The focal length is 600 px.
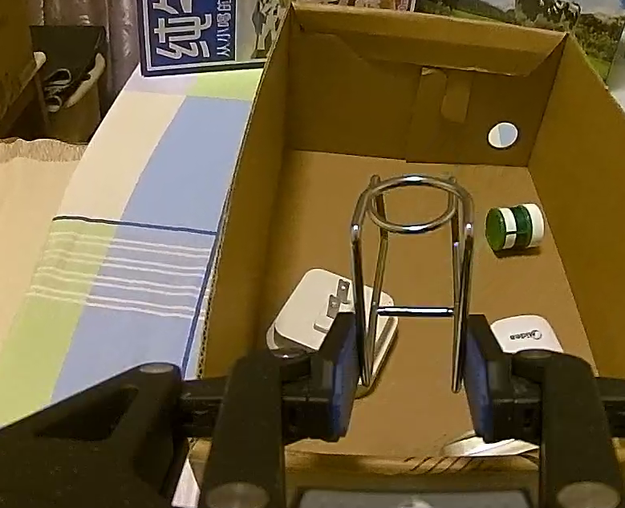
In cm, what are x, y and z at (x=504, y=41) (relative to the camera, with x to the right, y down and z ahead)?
(13.6, -15.3, 39.7)

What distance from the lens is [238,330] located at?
26.5 centimetres

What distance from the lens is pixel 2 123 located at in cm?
109.5

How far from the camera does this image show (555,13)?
557mm

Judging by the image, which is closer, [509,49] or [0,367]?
[0,367]

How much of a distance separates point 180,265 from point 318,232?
9.8cm

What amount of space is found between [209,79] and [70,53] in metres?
1.110

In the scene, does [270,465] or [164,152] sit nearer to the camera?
[270,465]

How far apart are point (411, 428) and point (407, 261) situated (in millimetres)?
128

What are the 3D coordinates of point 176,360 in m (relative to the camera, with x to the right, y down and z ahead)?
(-0.080, 0.062, 0.339)

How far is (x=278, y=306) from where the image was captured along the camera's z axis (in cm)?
36.9

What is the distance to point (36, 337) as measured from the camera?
0.343 m

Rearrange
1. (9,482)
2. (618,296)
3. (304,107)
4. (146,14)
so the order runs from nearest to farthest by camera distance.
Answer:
(9,482) < (618,296) < (304,107) < (146,14)

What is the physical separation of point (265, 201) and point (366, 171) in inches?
4.64

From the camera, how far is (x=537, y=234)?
395 mm

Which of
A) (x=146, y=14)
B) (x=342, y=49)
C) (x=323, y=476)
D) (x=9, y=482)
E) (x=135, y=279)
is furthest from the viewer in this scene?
(x=146, y=14)

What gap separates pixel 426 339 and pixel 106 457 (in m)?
0.300

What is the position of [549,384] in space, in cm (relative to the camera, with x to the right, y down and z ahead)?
(3.7, 2.2, 9.0)

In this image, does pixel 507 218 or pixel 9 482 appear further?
pixel 507 218

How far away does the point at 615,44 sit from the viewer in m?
0.542

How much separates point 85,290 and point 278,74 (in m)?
0.188

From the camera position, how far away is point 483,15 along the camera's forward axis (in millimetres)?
603

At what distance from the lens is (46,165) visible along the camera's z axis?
2.907 ft
